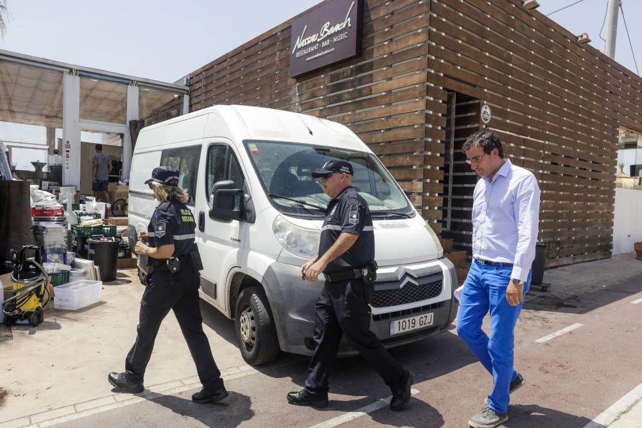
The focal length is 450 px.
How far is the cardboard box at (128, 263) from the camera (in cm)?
812.5
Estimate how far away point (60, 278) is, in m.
5.908
